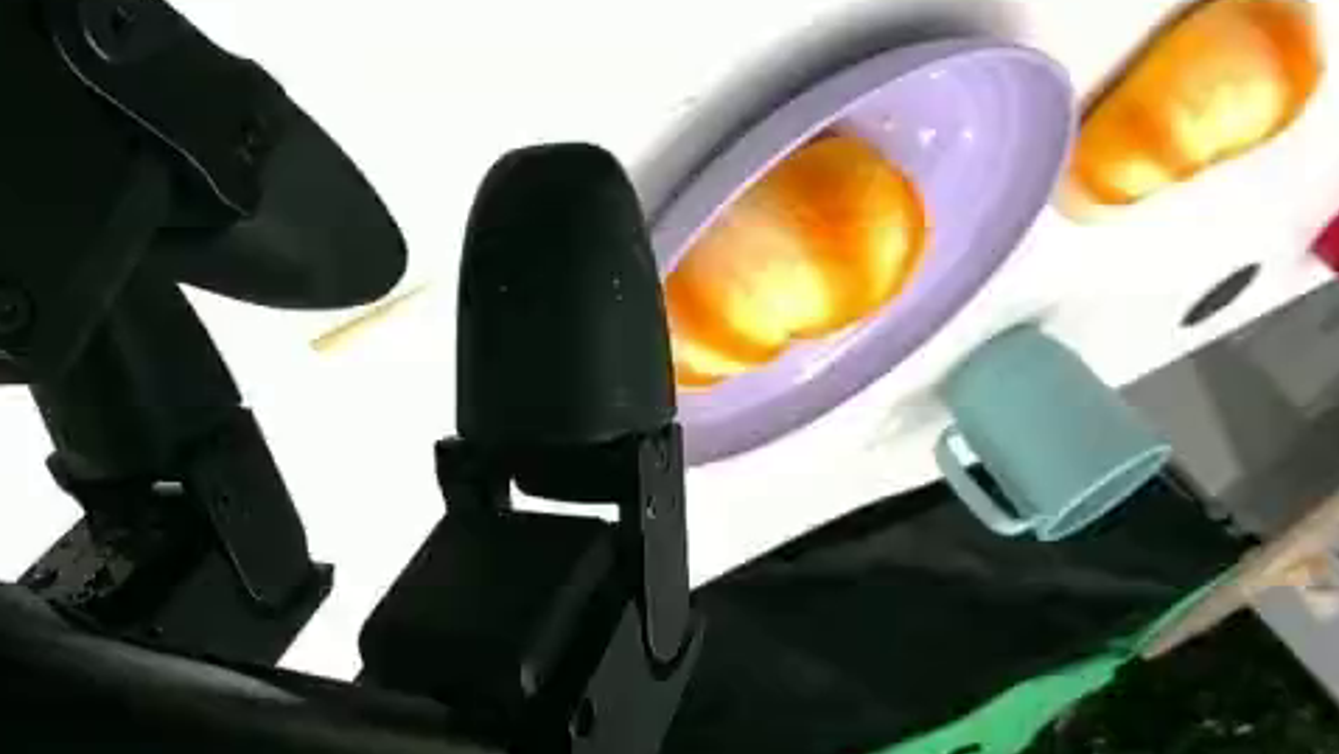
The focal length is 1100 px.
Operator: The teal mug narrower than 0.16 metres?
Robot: yes
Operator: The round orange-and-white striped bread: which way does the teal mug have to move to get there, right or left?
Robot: left
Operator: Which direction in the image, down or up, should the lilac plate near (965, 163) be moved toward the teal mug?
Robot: down
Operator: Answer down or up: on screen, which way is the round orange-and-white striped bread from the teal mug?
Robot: up
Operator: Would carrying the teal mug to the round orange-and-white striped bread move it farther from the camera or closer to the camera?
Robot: closer
